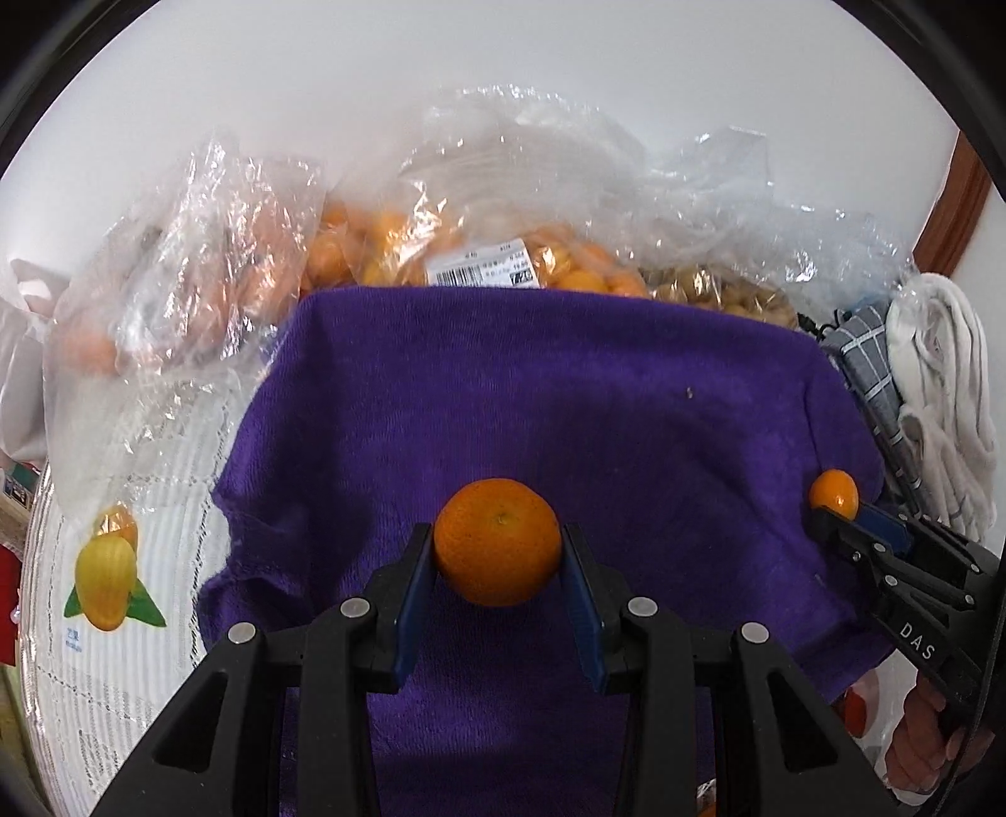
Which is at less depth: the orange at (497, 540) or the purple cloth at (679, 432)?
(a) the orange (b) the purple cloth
a
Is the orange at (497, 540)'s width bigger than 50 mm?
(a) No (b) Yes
a
